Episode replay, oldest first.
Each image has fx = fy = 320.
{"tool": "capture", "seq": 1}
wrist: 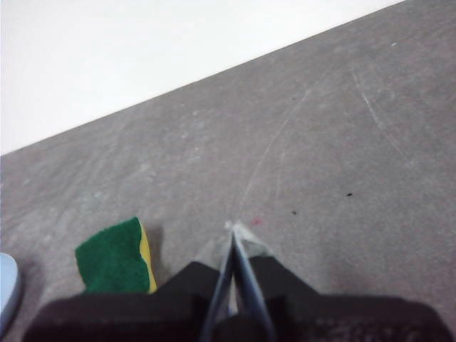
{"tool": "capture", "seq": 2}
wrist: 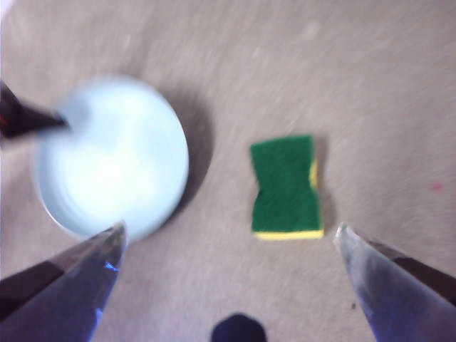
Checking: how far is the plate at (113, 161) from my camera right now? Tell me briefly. That's 43 cm.
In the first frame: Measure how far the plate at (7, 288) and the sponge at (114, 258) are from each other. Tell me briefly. Around 15 cm, point to point.
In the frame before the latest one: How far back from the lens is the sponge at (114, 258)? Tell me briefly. It's 29 cm away.
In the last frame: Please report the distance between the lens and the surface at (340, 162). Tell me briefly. Close to 33 cm.
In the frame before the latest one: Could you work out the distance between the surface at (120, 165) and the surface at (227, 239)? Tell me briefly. That's roughly 43 cm.
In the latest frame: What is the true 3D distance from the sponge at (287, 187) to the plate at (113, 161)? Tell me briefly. Best guess: 25 cm.
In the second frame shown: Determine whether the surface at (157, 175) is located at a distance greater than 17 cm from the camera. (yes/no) Yes
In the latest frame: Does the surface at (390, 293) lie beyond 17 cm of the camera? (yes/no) No
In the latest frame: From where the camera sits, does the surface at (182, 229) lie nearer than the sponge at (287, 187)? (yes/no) No
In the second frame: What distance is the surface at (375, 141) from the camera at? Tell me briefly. About 33 cm.
